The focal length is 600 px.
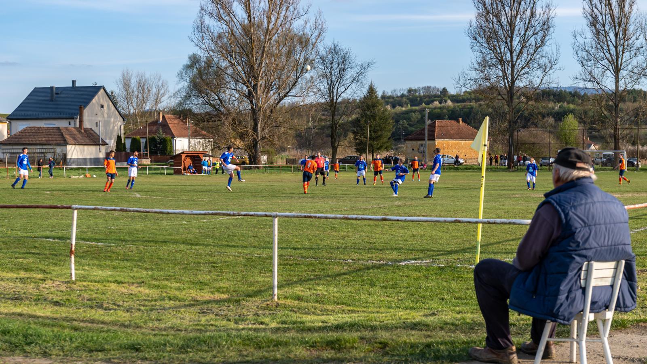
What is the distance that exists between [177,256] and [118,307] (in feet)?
10.3

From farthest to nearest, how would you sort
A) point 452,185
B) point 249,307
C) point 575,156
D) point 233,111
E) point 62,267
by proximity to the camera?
point 233,111 → point 452,185 → point 62,267 → point 249,307 → point 575,156

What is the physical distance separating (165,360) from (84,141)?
73441mm

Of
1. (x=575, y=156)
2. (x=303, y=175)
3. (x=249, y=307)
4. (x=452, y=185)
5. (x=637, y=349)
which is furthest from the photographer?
(x=452, y=185)

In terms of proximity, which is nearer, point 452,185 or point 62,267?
point 62,267

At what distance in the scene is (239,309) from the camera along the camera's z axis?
21.4 feet

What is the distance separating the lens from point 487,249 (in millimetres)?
10281

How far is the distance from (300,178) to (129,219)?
89.2 ft

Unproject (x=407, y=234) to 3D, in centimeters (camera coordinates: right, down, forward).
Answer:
(166, 104, 1198)

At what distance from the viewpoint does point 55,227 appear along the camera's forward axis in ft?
43.1

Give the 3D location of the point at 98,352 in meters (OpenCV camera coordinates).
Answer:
(-1.69, 1.28, 4.52)

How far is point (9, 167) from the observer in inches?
1949

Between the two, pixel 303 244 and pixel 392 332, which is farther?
pixel 303 244

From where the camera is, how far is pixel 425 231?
12.5 m

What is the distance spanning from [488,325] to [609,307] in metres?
0.79

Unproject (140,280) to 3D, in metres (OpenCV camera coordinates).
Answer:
(-2.42, 1.29, 7.95)

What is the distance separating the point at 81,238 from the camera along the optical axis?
457 inches

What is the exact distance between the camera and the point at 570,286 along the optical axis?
3521mm

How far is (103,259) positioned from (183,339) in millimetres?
5105

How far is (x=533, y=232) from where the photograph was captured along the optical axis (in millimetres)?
3537

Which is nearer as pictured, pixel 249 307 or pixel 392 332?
pixel 392 332

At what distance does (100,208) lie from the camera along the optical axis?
23.8ft

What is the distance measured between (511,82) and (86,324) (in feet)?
200
